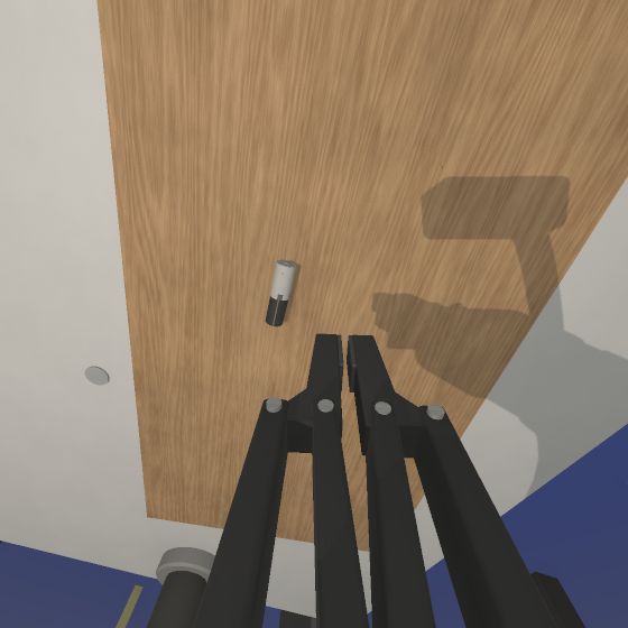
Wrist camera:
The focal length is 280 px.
Please estimate how far the coin located at (97, 376) lies from the spot at (284, 362). [cm]
17.9 centimetres
Please estimate how far the battery located at (280, 293) lies from the spot at (501, 501). [cm]
36.1 centimetres
Please estimate how far the spot at (99, 587) lies from the spot at (83, 574). [cm]
16.8 centimetres
Please estimate how far the spot at (104, 140) lies from the spot at (468, 304). [cm]
27.8 centimetres
What's the camera depth reading for the spot at (104, 140)? [cm]
18.2 centimetres
Does the battery located at (280, 293) sit beyond the 30 centimetres mark from the camera?
No
